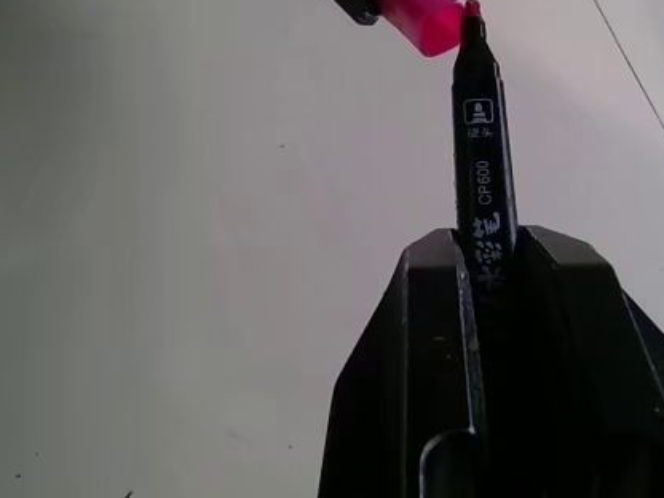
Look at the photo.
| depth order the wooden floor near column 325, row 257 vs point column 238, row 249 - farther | Can't see any wooden floor |
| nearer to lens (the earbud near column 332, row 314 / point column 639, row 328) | No earbud visible |
| marker pixel | column 479, row 155 |
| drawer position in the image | No drawer visible |
| point column 465, row 45 range from camera (cm) | 10.9 |
| est. distance point column 126, row 494 to point column 254, row 450 (cm) | 3.0 |
